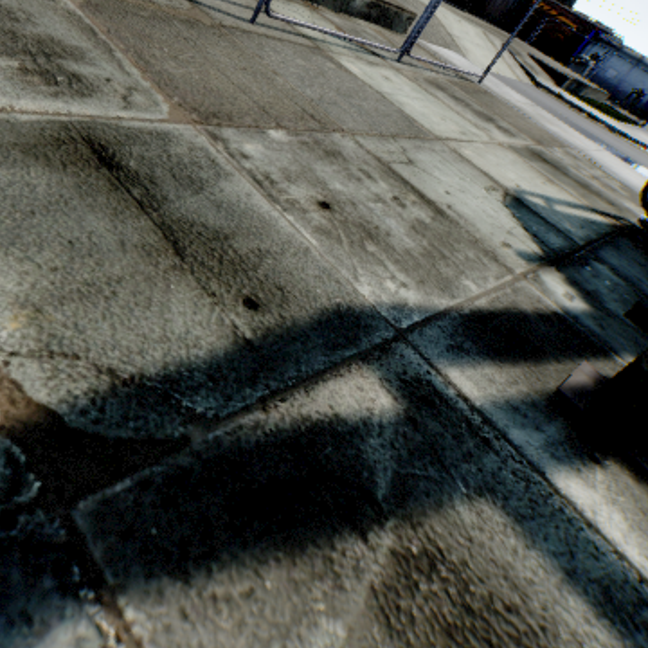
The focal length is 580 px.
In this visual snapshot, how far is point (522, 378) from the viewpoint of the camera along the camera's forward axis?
3.43 metres

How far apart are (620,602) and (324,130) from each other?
3.69 metres

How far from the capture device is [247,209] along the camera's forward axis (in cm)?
313

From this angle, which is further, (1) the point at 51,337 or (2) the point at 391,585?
(2) the point at 391,585

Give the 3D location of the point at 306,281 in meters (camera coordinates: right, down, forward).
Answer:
(-0.10, -0.23, 2.93)

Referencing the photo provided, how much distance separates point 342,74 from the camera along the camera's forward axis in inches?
266

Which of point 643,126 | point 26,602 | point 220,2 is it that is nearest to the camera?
point 26,602

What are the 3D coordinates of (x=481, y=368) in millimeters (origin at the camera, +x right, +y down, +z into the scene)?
(799, 198, 3263)

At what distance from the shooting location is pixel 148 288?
2.24m

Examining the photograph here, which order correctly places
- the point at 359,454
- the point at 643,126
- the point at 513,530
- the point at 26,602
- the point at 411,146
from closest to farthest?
1. the point at 26,602
2. the point at 359,454
3. the point at 513,530
4. the point at 411,146
5. the point at 643,126

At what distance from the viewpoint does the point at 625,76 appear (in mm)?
37596

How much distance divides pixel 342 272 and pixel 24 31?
2548 mm

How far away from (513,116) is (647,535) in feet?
32.3

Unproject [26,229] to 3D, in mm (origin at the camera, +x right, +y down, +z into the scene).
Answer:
(-1162, -368, 2073)

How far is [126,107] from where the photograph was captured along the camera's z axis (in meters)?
3.23

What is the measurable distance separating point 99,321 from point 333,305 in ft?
4.12

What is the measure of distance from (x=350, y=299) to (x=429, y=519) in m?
1.15

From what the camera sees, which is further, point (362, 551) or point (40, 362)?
point (362, 551)

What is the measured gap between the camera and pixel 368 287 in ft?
10.6

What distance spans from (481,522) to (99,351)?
154 centimetres

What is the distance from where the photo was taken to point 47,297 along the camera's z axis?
6.28 feet

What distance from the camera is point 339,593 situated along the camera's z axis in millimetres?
1825

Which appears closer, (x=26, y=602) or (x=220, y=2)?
(x=26, y=602)
